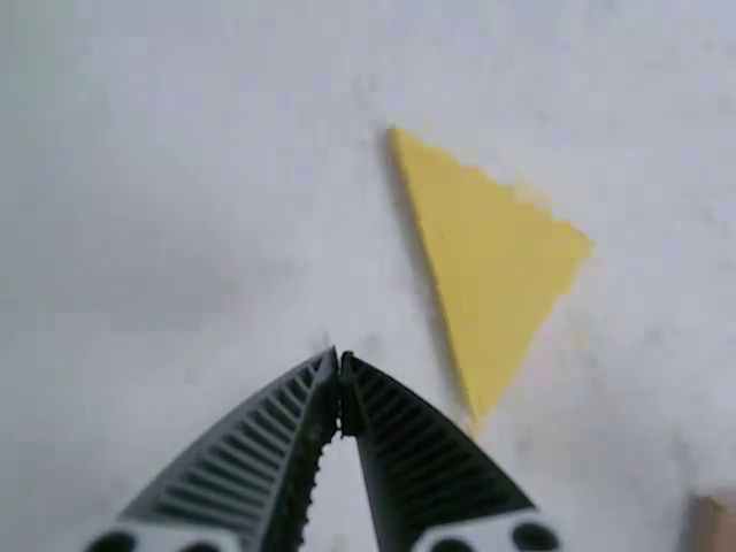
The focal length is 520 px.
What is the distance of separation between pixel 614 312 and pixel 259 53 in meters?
0.136

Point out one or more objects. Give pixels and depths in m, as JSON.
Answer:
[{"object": "yellow triangle", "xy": [495, 262], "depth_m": 0.165}]

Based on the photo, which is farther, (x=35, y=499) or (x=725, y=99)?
(x=35, y=499)

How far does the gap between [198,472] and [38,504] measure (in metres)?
0.146

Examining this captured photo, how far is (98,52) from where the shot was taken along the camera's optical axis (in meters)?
0.158

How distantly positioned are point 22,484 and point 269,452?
151mm

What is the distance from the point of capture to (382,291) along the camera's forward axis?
16.8cm

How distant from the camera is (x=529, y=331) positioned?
6.66 inches

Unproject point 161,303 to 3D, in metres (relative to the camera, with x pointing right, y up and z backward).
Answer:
(-0.068, -0.009, -0.173)

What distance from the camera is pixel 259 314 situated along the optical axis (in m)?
0.172

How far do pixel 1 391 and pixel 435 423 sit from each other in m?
0.163

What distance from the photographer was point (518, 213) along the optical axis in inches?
6.37

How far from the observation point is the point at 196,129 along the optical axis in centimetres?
16.1

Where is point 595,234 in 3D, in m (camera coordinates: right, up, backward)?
(0.071, 0.013, -0.162)

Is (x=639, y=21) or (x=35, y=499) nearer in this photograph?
(x=639, y=21)

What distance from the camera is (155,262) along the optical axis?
170mm

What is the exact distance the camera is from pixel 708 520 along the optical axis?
18.1 cm
